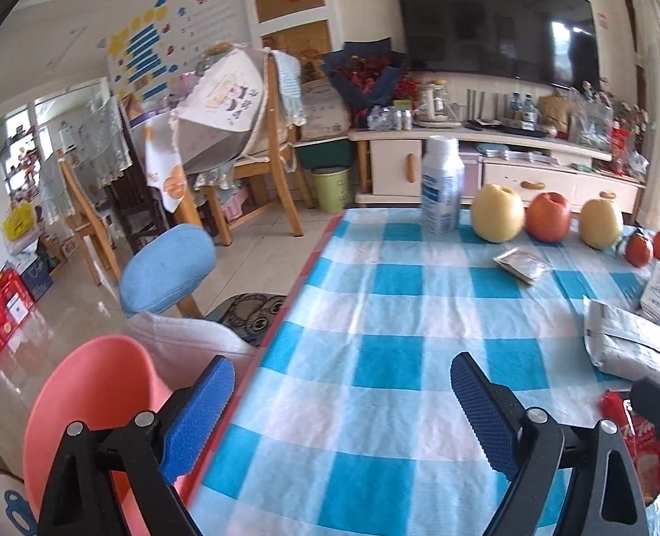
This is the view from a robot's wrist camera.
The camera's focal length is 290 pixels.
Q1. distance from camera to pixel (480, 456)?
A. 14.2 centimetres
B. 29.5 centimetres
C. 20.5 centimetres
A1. A.

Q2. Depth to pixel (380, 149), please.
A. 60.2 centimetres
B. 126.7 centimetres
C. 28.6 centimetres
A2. B.

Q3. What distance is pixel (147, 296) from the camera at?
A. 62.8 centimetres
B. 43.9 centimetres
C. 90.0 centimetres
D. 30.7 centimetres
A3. B.

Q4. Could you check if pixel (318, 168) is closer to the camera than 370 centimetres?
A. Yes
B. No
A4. A.

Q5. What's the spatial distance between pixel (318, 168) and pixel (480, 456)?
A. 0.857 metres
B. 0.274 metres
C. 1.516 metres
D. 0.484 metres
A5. C.

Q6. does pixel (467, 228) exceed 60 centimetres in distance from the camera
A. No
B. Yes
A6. A.

